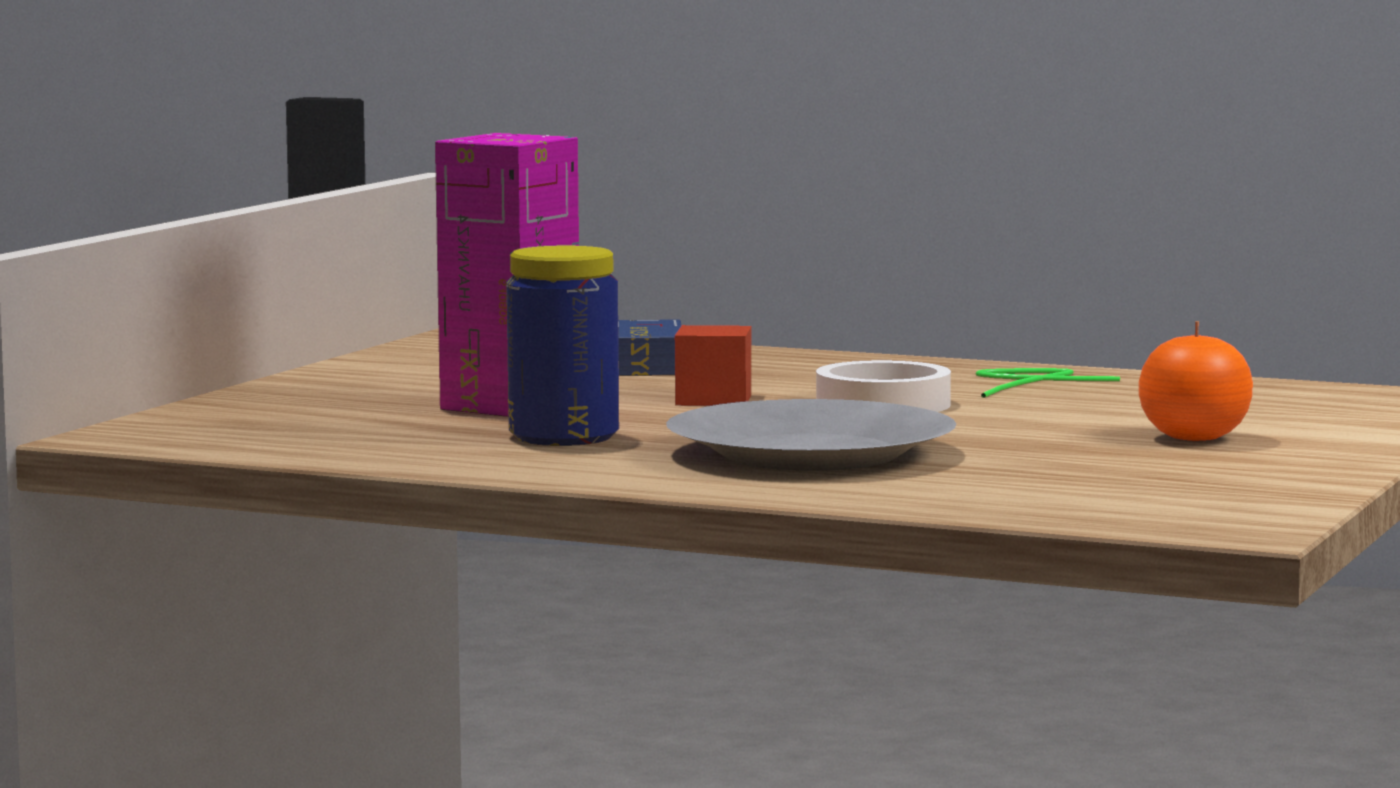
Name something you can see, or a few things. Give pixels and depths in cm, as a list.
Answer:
- box (647, 347): 243.2 cm
- jar (562, 346): 213.8 cm

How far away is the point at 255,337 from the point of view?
2425 mm

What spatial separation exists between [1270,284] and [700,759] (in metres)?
1.49

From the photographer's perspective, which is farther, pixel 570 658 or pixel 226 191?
pixel 226 191

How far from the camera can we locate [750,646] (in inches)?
197.40

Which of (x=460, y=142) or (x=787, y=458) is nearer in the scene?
(x=787, y=458)

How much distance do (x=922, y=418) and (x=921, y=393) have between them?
0.11 meters

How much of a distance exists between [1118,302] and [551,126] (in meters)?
1.01

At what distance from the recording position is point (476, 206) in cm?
225.3

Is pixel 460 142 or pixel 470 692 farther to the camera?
pixel 470 692

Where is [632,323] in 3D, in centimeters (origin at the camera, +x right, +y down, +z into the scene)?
(-5.1, -5.4, 249.8)

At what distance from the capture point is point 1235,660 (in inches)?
193.42

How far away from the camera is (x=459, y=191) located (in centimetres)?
225.9

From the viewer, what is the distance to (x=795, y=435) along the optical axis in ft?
7.11

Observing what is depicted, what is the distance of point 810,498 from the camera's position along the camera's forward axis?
6.491ft

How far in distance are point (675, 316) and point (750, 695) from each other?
1.07 metres

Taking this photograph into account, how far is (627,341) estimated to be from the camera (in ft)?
7.97

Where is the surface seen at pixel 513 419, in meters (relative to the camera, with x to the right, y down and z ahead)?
(-0.123, 0.017, 2.165)
